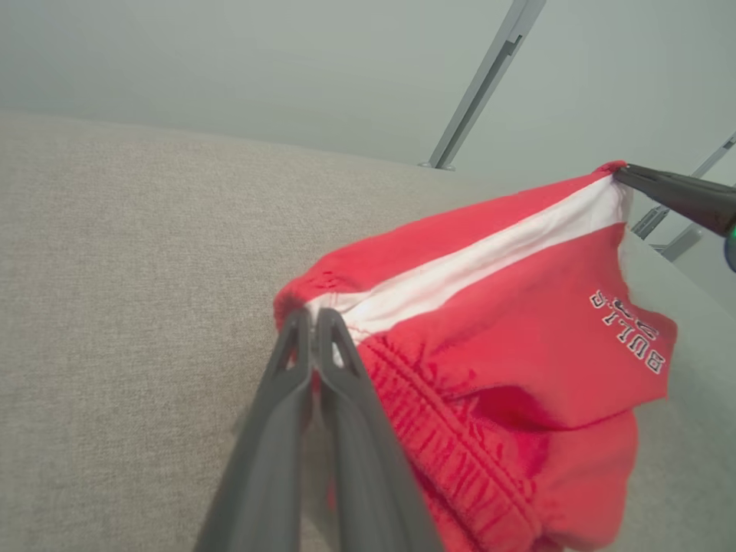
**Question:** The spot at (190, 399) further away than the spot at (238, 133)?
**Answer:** no

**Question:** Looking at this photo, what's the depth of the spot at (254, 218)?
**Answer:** 250 mm

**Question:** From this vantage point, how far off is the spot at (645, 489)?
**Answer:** 225 mm

